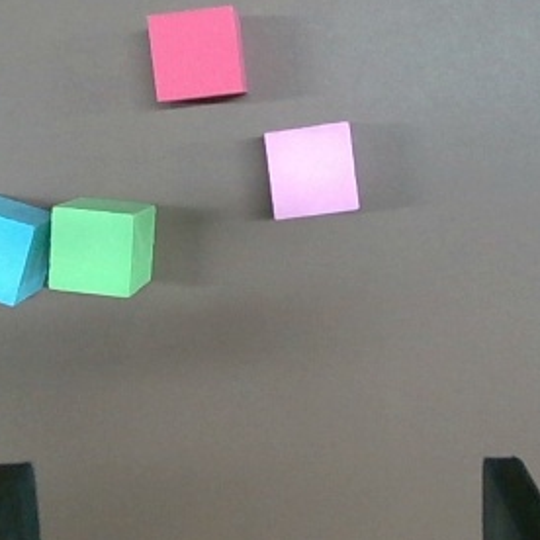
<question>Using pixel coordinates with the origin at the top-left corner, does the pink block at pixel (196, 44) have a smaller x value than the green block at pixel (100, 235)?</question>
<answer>No.</answer>
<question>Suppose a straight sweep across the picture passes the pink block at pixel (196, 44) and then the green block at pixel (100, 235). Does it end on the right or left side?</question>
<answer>Left.</answer>
